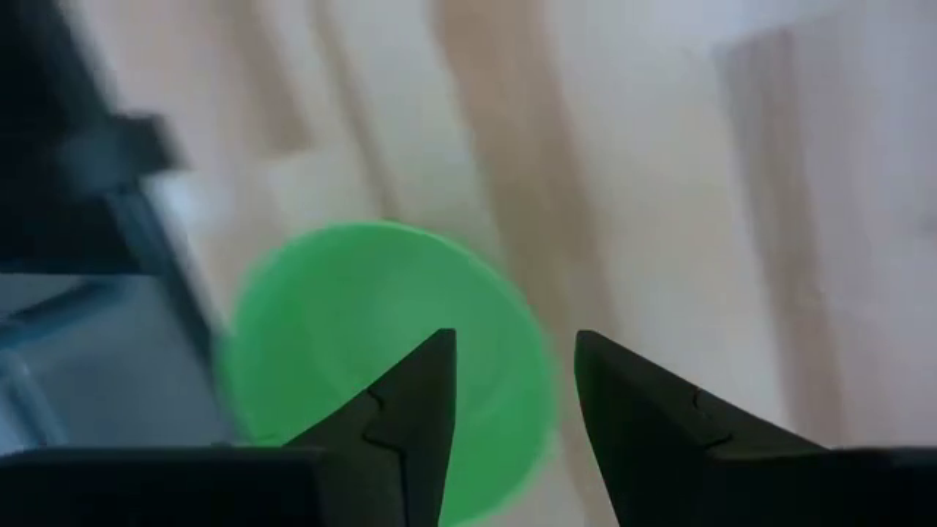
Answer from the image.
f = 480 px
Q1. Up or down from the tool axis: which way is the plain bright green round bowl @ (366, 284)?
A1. Down.

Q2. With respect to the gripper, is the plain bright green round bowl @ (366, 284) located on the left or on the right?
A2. Left.

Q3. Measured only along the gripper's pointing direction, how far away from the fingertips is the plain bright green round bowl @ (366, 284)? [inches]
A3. 3.4 inches.

